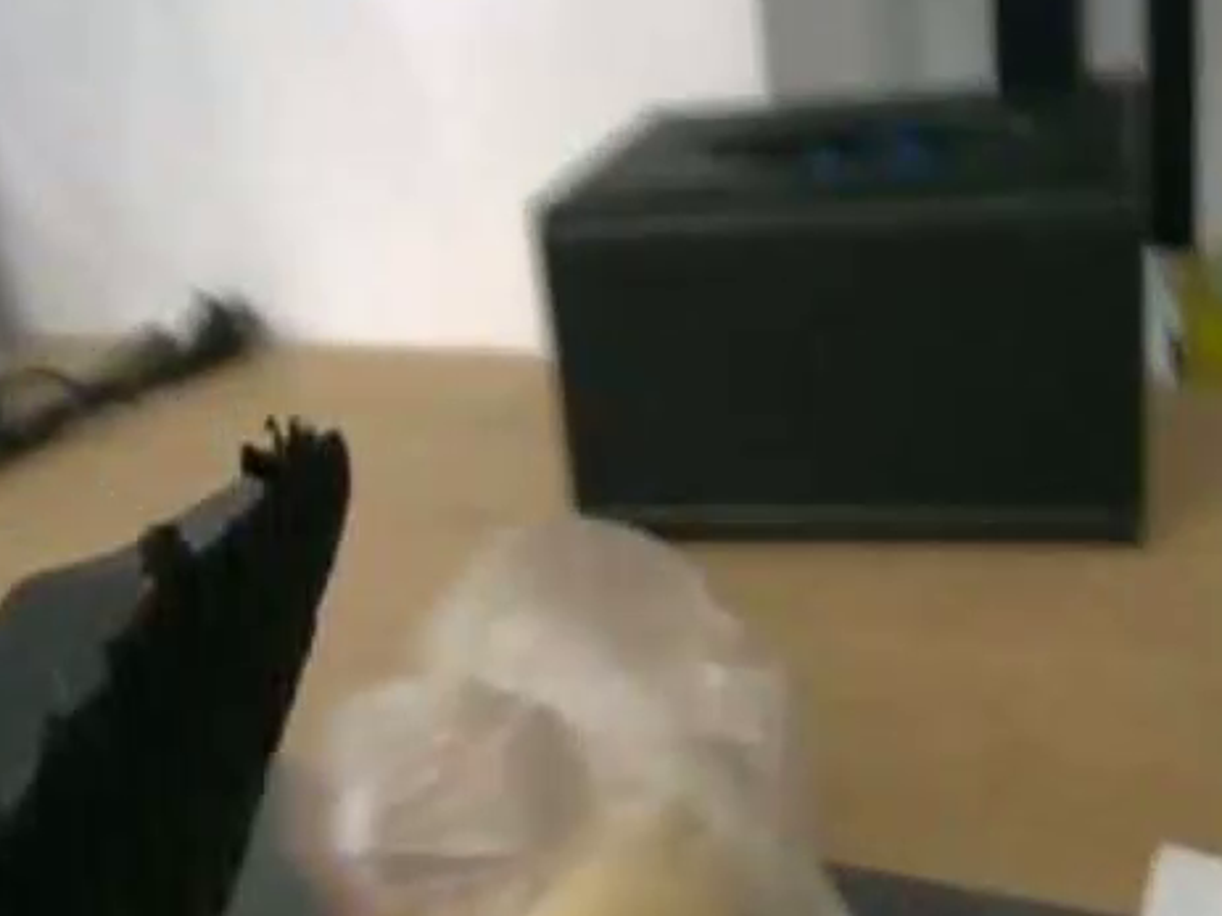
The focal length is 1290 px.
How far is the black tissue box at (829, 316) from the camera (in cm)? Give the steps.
Physical size ≈ 18.8 cm
Edge pixels: (550, 316), (1141, 316)
Size in pixels = 1141 - 550 = 591 px
Depth = focal length × physical size / size in pixels = 1290 × 18.8 / 591 = 41.0 cm
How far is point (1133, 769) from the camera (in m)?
0.311
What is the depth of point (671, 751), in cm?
23.0
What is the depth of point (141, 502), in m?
0.544
